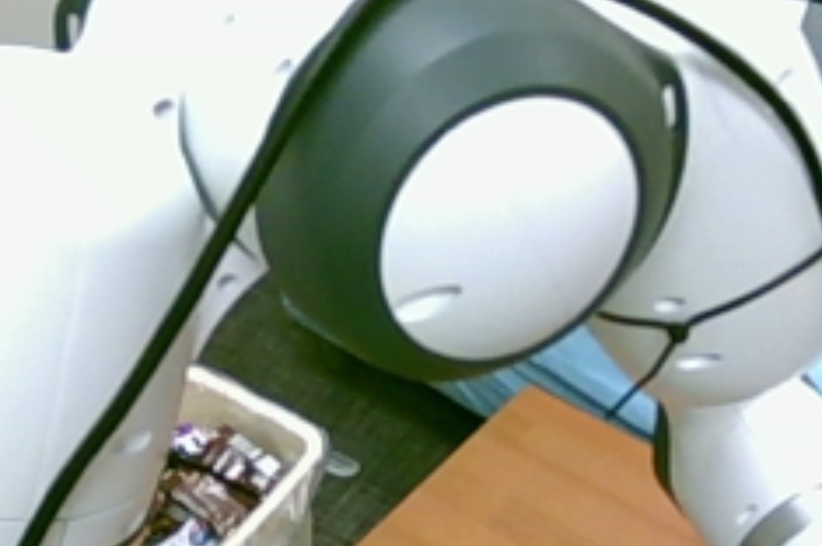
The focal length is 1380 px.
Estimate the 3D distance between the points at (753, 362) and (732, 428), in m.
0.214
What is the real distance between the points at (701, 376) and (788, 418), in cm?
21.7
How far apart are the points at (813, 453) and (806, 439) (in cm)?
1.0
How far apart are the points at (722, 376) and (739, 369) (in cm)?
0.7
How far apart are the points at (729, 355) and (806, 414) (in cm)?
23.2
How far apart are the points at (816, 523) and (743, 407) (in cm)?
7.8
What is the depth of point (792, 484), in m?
0.652
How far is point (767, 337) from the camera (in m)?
0.466
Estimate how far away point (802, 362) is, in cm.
48.6
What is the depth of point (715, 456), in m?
0.685
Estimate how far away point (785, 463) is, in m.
0.661
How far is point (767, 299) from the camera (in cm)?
45.2
